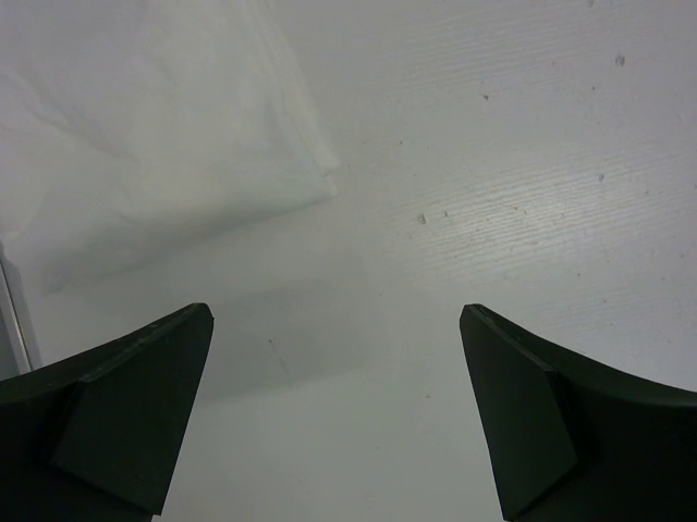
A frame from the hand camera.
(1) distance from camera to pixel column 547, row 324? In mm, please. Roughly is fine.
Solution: 301 mm from the camera.
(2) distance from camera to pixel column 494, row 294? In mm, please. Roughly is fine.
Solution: 301 mm from the camera.
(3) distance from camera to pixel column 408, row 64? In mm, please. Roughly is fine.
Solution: 289 mm from the camera.
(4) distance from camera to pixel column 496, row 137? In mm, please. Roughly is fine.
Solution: 292 mm from the camera.
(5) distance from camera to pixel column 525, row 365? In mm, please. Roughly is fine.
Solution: 96 mm from the camera.
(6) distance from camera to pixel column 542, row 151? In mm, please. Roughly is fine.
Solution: 292 mm from the camera.
